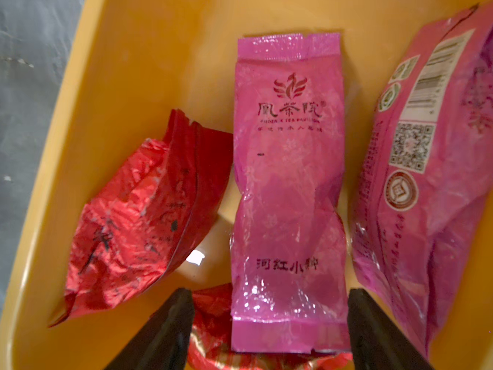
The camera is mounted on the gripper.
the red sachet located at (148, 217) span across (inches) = 1.8
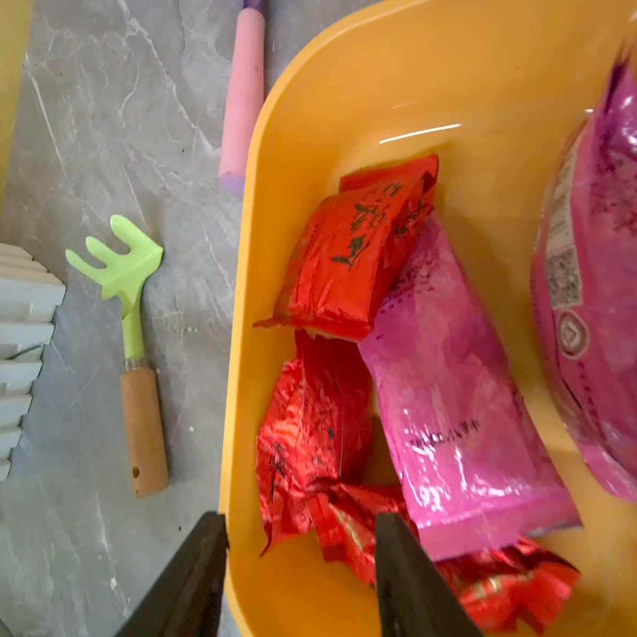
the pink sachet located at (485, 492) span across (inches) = 2.0
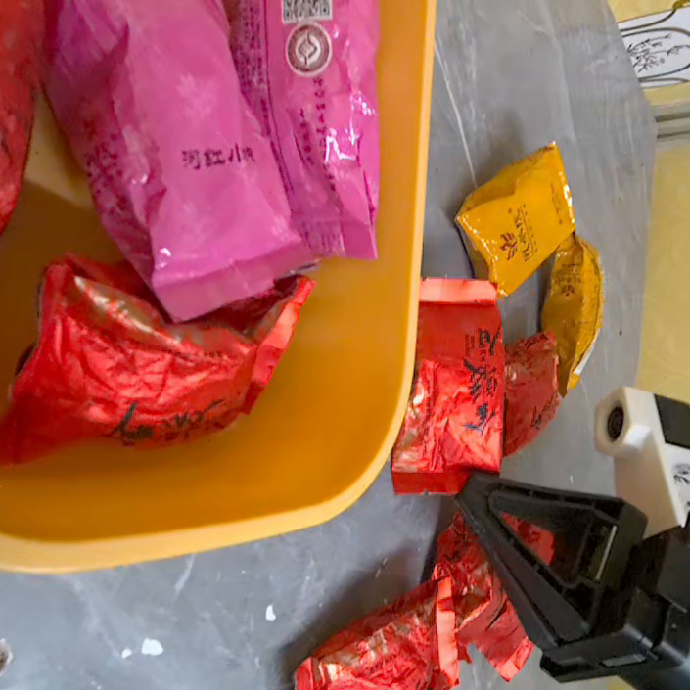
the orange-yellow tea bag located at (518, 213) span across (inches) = 2.3
